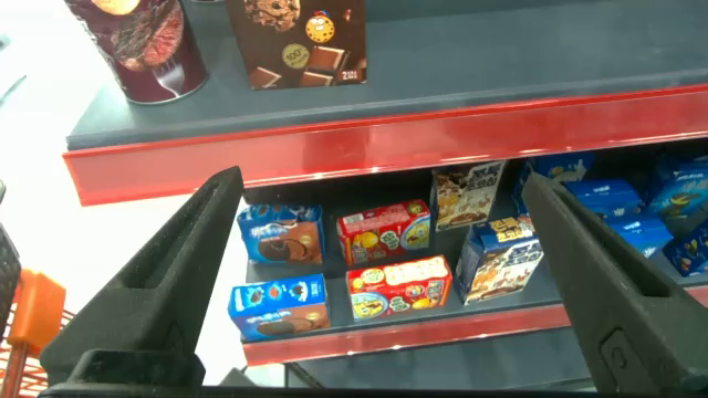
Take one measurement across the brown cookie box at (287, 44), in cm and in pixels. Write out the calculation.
Real size ~ 8.7 cm
Endpoints: (238, 44), (365, 44)
Size in pixels = 365 - 238 = 127 px
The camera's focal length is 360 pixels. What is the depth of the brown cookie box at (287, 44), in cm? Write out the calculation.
Depth = focal length * real size / size in pixels = 360 * 8.7 / 127 = 24.7 cm
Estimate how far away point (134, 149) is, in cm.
23.9
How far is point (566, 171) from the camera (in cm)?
58.6
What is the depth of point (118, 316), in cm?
7.2
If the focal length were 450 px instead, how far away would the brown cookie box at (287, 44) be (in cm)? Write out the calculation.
Depth = focal length * real size / size in pixels = 450 * 8.7 / 127 = 30.8 cm
